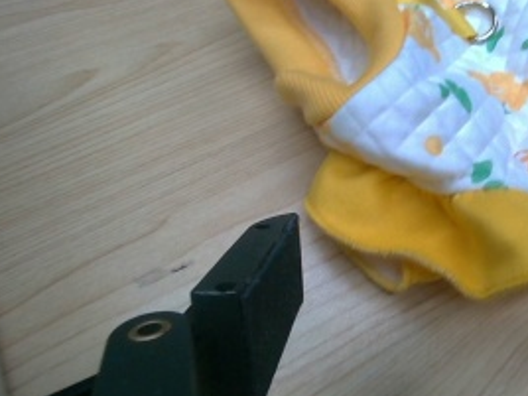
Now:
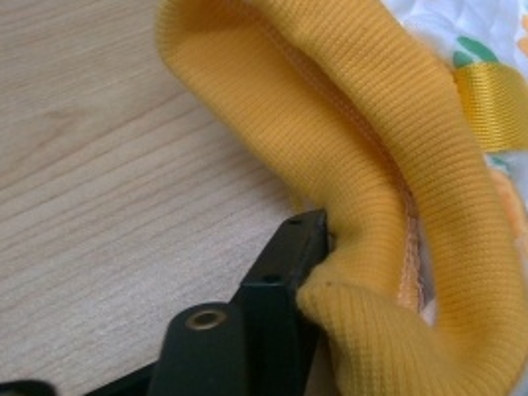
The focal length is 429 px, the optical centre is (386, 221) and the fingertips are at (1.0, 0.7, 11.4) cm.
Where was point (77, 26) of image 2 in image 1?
[170, 3]
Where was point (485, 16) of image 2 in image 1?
out of view
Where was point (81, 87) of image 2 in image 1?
[174, 32]
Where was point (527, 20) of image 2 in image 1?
out of view
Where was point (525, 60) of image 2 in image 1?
out of view
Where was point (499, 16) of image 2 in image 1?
out of view
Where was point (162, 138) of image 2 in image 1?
[221, 55]
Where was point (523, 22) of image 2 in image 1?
out of view
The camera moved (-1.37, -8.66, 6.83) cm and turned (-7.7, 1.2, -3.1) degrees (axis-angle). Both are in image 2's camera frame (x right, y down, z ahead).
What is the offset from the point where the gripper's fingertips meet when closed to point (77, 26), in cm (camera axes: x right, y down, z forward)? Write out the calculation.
In image 1: (170, 3)
Lens distortion: small
Corrected for the turn = (170, 3) rotated by (7.7, -1.2, 3.1) degrees = (154, -92)
Shift in y = -92 − 26 = -118 px
Pixels from centre = -92 − 221 = -313 px
Depth = (focal length × move down − pixels from centre × move ahead) ÷ shift = (429 × (-8.66) − (-313) × 6.83) ÷ (-118) = (-3715.14 − (-2137.79)) ÷ (-118) = -1577.35 ÷ (-118) = 13.4 cm
Right of the camera ≈ -9.8 cm
Down from the camera ≈ -6.2 cm
From the fingertips = (right, down, depth) − fingertips = (-9.8, -6.2, 13.4) − (1.0, 0.7, 11.4) = (-10.8, -6.9, 2.0) cm
Is that point where the fingertips would close? no
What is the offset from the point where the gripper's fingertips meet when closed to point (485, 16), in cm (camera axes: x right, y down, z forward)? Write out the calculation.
In image 1: out of view, so can't triangulate
Depth ≈ 12.2 cm
Right of the camera = (x − centre x) × depth ÷ focal length = (485 − 386) × 12.2 ÷ 429 = 2.8 cm
Down from the camera = (y − centre y) × depth ÷ focal length = (16 − 221) × 12.2 ÷ 429 = -5.8 cm
From the fingertips = (right, down, depth) − fingertips = (2.8, -5.8, 12.2) − (1.0, 0.7, 11.4) = (1.8, -6.5, 0.8) cm
Is that point where the fingertips would close? no
